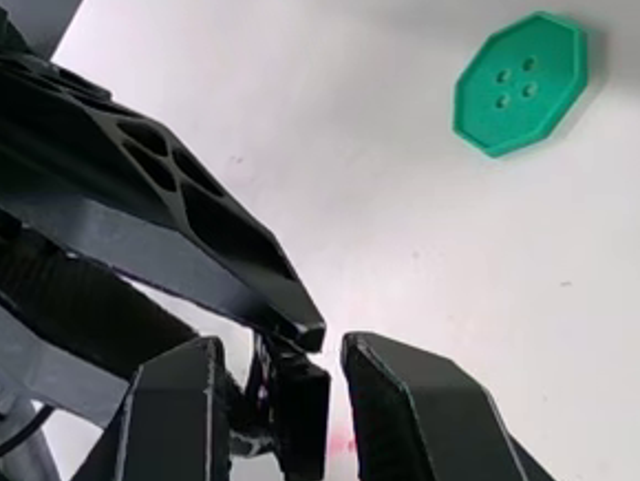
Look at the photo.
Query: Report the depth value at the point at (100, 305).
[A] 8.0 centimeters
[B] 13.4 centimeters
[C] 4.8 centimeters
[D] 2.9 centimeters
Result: B
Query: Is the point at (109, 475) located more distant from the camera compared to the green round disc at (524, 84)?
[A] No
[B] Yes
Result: A
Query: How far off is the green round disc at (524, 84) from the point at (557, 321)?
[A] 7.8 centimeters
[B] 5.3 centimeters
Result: A
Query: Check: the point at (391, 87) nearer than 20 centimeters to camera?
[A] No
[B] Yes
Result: A
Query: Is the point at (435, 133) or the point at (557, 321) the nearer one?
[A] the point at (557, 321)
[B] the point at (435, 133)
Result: A
